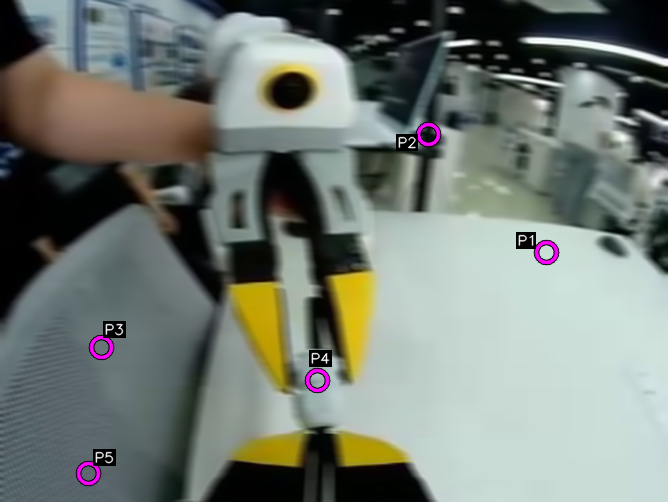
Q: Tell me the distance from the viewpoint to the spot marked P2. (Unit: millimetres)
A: 672 mm
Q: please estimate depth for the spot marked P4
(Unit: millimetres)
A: 114 mm
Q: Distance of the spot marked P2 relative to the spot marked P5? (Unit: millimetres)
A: 806 mm
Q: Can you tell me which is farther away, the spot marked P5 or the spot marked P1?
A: the spot marked P1
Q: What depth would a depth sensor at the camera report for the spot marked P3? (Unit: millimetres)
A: 192 mm
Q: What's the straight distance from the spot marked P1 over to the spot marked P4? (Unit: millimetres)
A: 630 mm
